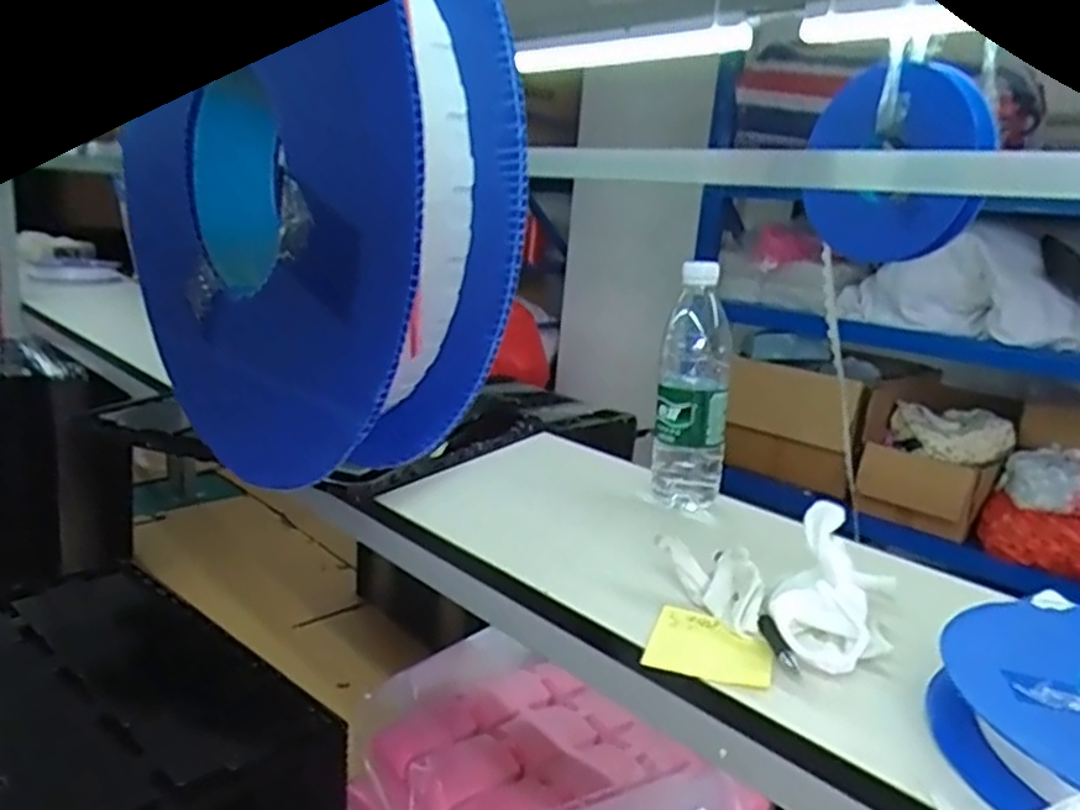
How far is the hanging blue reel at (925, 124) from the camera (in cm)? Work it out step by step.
Edges: (903, 62), (902, 261)
Real size ≈ 21.6 cm
Size in the image = sqrt((903 - 902)^2 + (261 - 62)^2) = 199 px
Focal length ≈ 780 px
Distance = focal length * real size / size in the image = 780 * 21.6 / 199 = 84.7 cm
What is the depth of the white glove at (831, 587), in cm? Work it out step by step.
Edges: (828, 500), (828, 675)
Real size ≈ 11.5 cm
Size in the image = 675 - 500 = 175 px
Distance = focal length * real size / size in the image = 780 * 11.5 / 175 = 51.3 cm
